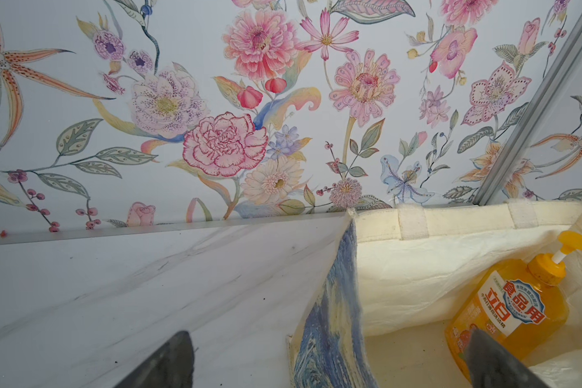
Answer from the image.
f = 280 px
### How far do the fingertips need to slide left or right to match up with the big orange dish soap bottle? In mm, please. Use a full sentence.
Taken left-right from the claw, the big orange dish soap bottle is located 235 millimeters to the right.

### Give the depth of the big orange dish soap bottle relative to the camera. In mm, please. Use a full sentence.
In this image, the depth of the big orange dish soap bottle is roughly 355 millimeters.

